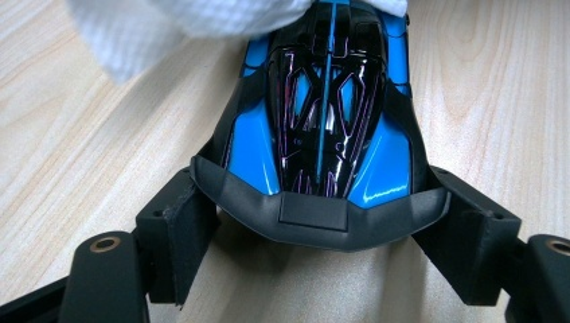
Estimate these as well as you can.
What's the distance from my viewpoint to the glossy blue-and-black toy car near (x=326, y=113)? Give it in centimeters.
About 7.9 cm.
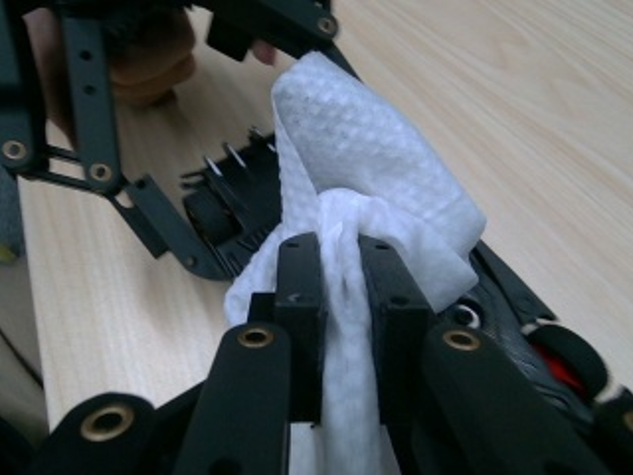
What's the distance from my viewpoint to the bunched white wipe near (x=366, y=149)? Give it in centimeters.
About 10.5 cm.
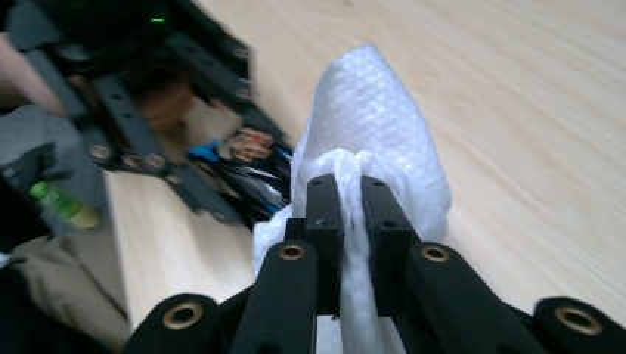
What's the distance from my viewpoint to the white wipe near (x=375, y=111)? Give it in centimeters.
About 10.0 cm.
